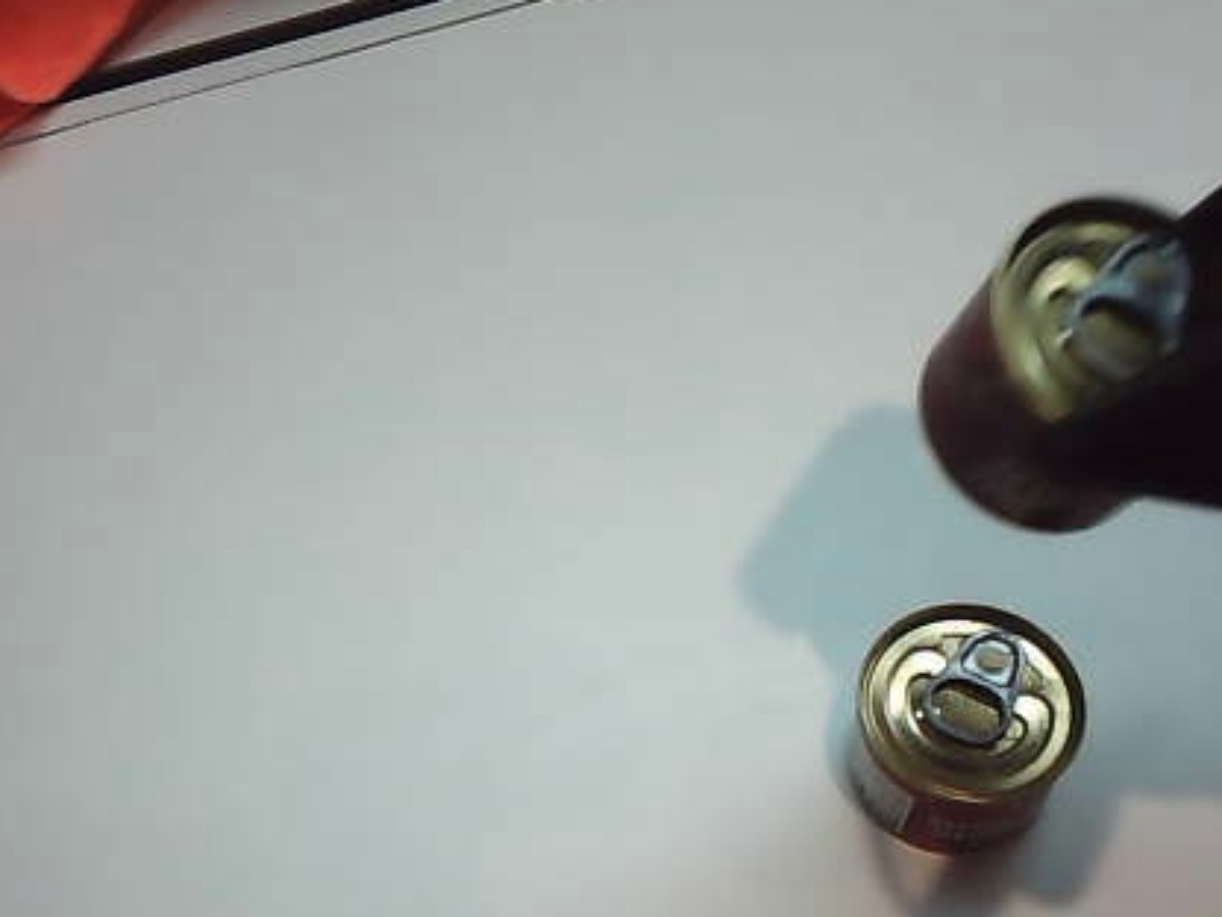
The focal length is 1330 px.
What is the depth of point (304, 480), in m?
0.418
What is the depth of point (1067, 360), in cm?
23.9
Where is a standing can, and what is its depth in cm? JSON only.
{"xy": [967, 721], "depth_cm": 29.7}
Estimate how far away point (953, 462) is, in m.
0.264
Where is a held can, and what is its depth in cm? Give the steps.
Pixel: (1050, 351)
Edges: (993, 514), (1108, 202)
Apparent size = sqrt((1108 - 993)^2 + (514 - 202)^2) = 333 px
Actual size: about 6.1 cm
Distance from the camera = focal length * actual size / apparent size = 1330 * 6.1 / 333 = 24.4 cm
